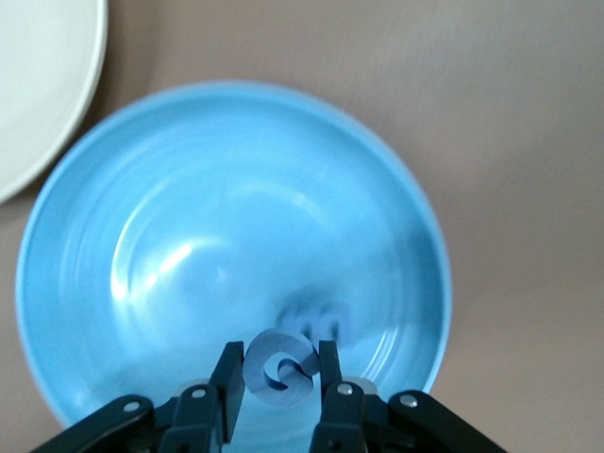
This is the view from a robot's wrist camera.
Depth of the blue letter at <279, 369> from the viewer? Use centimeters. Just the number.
14.2

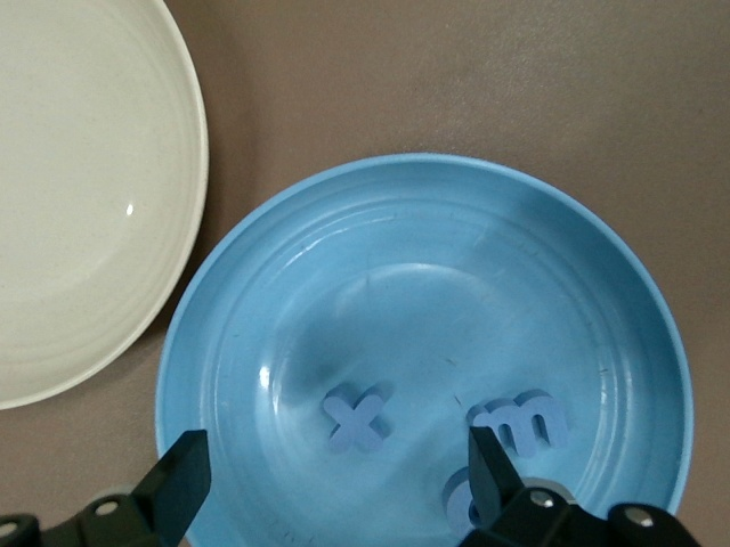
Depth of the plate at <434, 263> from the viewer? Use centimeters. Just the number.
18.0

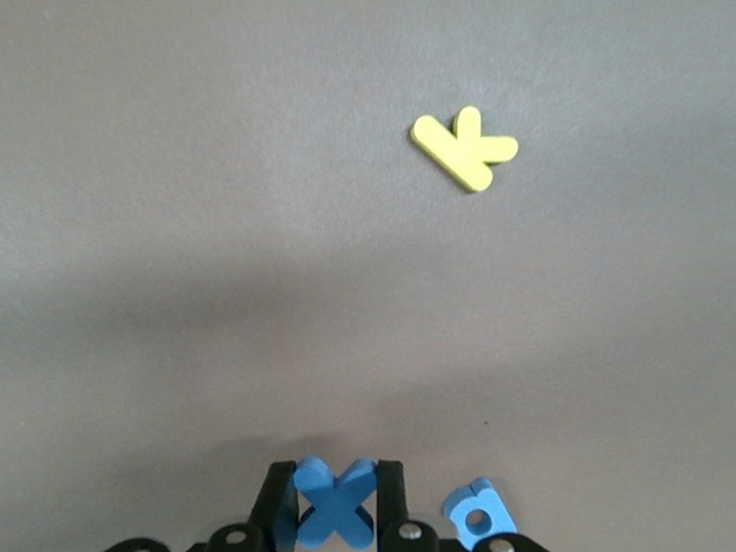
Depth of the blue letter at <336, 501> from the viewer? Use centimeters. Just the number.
14.9

